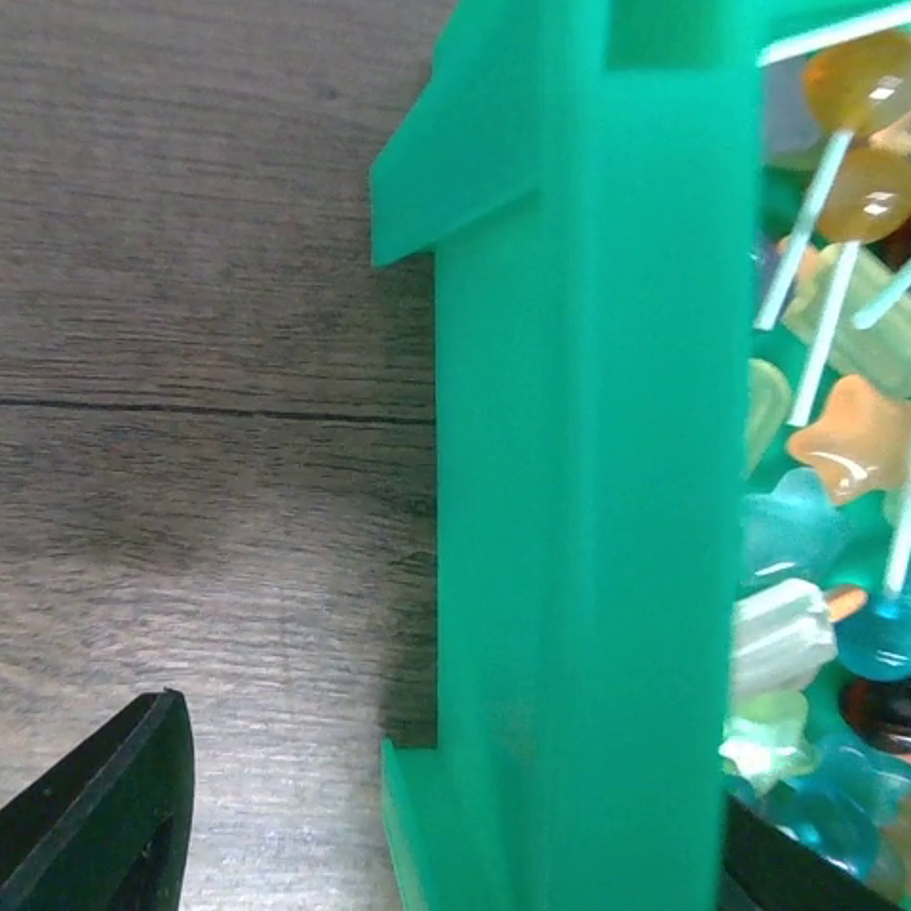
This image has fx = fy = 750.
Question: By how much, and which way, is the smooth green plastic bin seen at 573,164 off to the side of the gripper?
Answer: Right: 0.01 m

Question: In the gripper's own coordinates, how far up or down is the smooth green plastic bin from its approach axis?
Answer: Up: 0.07 m

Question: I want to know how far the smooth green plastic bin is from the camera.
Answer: 0.04 m

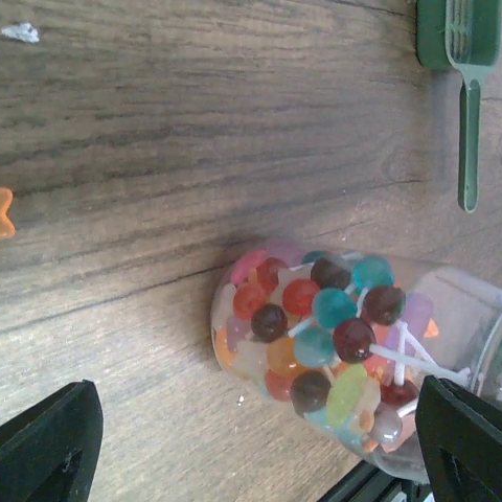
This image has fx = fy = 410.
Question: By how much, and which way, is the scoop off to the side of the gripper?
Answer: Right: 0.15 m

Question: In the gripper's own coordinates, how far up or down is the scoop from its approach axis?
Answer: Up: 0.09 m

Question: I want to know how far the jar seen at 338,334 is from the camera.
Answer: 0.14 m

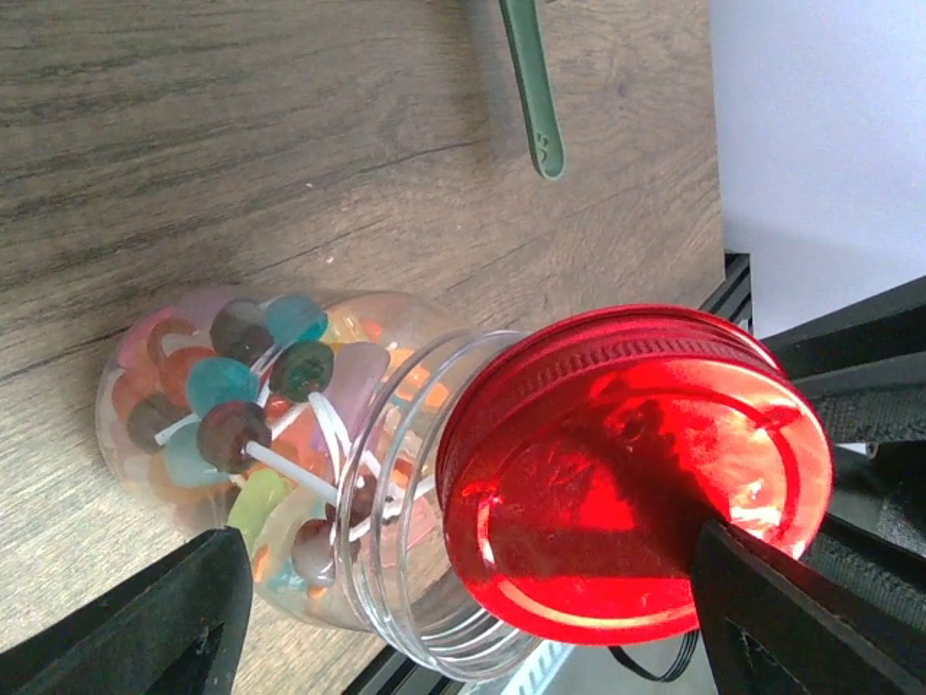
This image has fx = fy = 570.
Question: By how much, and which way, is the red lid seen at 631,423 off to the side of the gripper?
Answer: Right: 0.02 m

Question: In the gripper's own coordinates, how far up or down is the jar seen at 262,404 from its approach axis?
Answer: Up: 0.01 m

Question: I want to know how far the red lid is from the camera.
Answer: 0.08 m

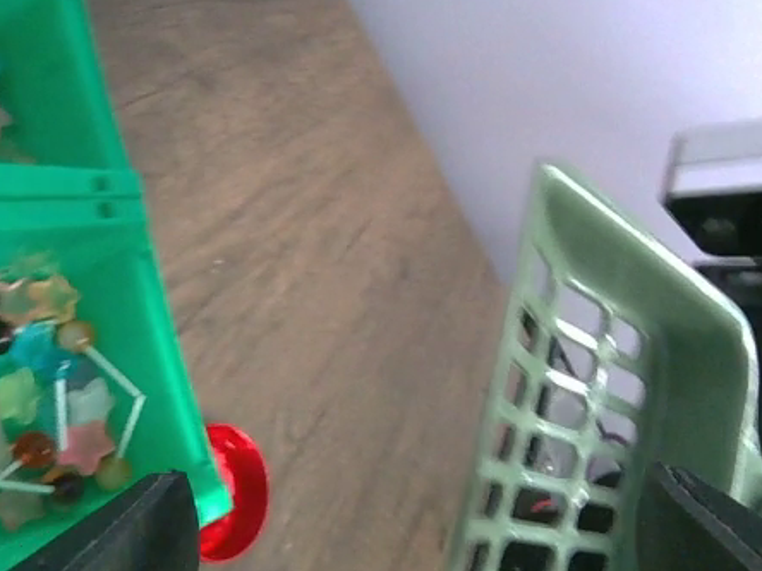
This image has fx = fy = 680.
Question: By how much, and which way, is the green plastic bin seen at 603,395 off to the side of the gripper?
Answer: Right: 0.04 m

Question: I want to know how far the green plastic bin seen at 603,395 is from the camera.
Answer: 0.15 m

